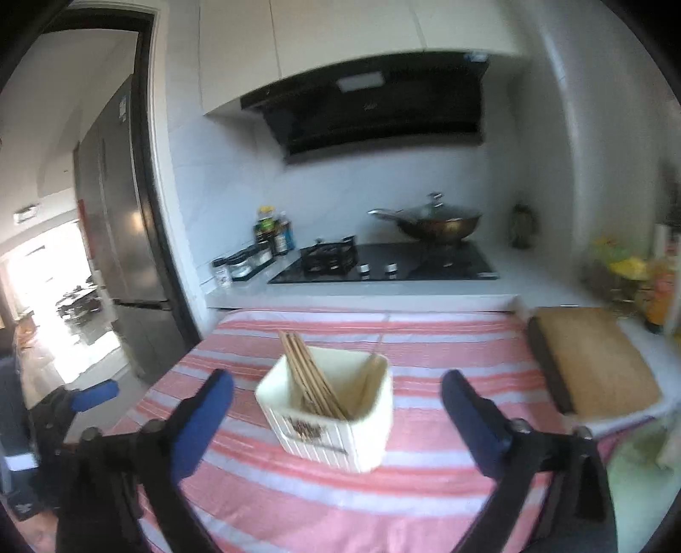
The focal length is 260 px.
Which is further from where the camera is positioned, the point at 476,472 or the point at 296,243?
the point at 296,243

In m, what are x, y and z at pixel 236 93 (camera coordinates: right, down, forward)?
(-0.385, -0.769, 0.730)

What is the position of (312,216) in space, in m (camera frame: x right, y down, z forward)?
(-0.120, -0.385, 1.265)

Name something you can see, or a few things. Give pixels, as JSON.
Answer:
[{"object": "box", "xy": [329, 415]}]

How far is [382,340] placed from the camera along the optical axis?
0.59 meters

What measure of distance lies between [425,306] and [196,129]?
1.06 meters

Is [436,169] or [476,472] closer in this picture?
[476,472]

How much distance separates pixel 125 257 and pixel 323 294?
1.01 meters

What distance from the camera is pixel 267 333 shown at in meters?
0.70

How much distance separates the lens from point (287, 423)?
302mm

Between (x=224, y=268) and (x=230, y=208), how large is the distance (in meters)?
0.31

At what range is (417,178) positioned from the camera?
1.04 metres

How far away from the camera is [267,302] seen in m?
0.82

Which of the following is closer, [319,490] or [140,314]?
[319,490]

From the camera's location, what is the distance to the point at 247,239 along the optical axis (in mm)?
1164

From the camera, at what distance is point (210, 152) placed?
0.89m

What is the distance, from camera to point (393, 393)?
1.437 ft

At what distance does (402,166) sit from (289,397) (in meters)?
1.05
